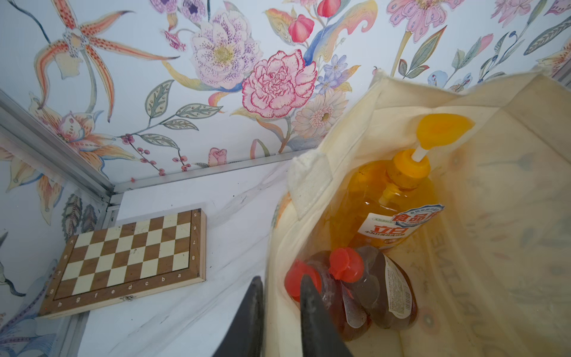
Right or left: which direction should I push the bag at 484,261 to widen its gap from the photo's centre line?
right
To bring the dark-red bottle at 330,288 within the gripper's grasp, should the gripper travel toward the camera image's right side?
yes
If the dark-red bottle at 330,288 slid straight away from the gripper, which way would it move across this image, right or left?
right
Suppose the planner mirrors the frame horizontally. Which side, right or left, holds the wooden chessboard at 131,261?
right
